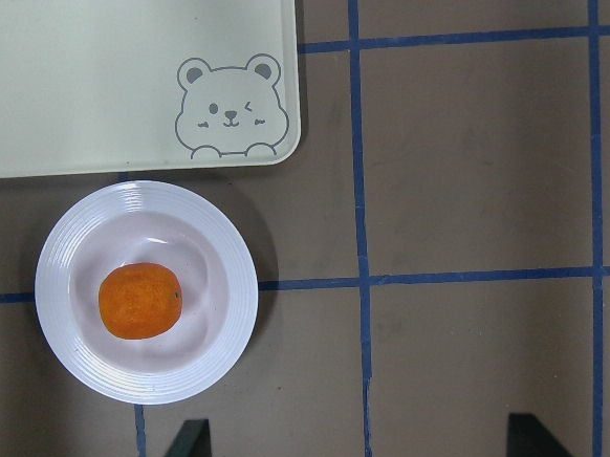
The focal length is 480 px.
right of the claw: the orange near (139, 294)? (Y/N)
N.
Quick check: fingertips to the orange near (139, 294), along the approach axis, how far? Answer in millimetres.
281 mm or so.
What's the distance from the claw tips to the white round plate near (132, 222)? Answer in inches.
I estimate 15.4 in.
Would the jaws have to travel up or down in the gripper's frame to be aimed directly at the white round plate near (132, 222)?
You'd move up.
